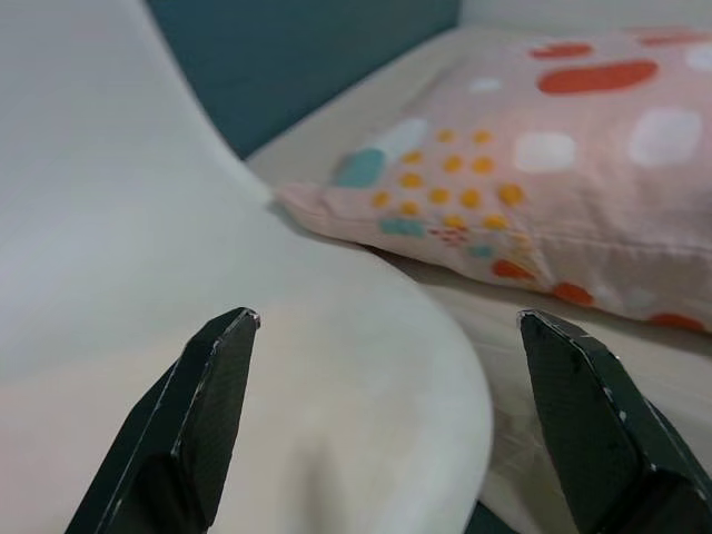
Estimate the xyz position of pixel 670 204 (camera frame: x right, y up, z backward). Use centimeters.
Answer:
(18.6, 3.6, -26.8)

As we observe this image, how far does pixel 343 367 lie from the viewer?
1.041 ft

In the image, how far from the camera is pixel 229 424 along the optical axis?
0.09 meters

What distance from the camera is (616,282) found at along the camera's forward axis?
30.3cm

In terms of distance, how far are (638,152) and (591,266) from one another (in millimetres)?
76

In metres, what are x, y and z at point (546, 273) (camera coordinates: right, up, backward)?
(0.134, -0.006, -0.322)

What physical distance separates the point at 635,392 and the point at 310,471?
222 mm

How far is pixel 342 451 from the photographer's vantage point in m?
0.27

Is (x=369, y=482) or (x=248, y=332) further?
(x=369, y=482)

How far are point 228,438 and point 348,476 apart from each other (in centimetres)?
19.1

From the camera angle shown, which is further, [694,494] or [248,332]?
[248,332]

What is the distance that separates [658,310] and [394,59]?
2.396 feet

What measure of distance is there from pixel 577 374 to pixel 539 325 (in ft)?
0.07

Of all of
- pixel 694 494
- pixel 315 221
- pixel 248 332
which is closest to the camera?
pixel 694 494

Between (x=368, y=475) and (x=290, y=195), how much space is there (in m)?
0.24

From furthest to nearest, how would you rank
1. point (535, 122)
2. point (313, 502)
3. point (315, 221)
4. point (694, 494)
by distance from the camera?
point (315, 221)
point (535, 122)
point (313, 502)
point (694, 494)

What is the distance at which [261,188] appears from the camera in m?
0.45

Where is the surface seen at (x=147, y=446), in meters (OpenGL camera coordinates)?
(-0.031, -0.027, -0.067)

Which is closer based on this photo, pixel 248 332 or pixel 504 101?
pixel 248 332

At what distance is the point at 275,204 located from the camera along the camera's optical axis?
43.6 centimetres

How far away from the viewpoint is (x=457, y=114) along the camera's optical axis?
1.165 feet

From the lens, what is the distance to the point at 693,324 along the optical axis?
304mm

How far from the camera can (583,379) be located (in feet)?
0.27
